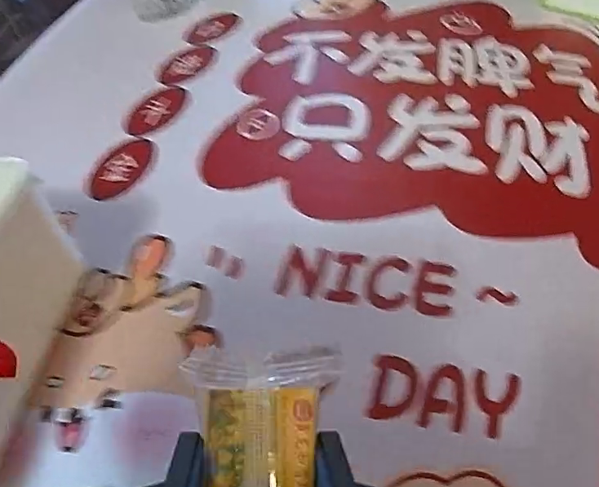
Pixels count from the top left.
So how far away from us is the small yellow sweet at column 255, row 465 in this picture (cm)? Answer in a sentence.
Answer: Looking through the camera, the small yellow sweet at column 255, row 465 is about 10.7 cm away.
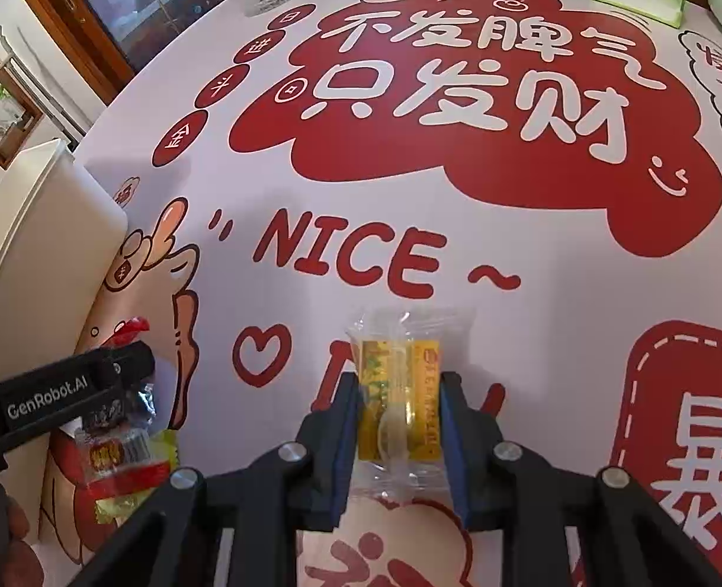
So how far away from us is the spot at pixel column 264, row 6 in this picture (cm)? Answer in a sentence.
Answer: Looking through the camera, the spot at pixel column 264, row 6 is about 34.5 cm away.
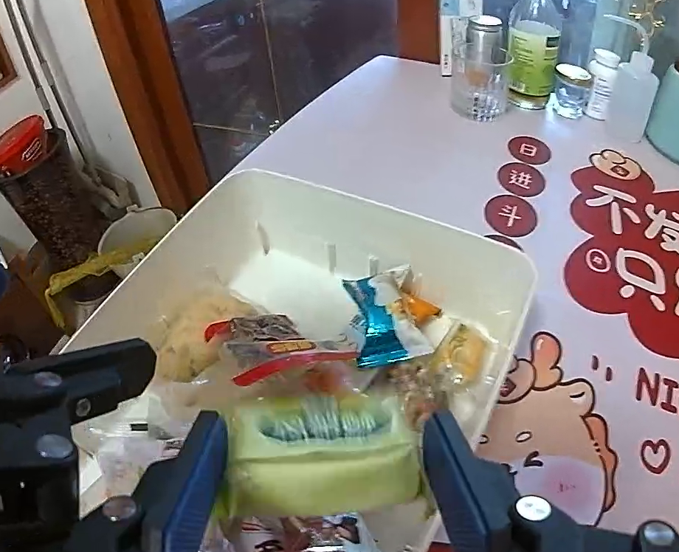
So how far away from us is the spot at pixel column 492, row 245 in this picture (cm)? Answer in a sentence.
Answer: Looking through the camera, the spot at pixel column 492, row 245 is about 27.6 cm away.
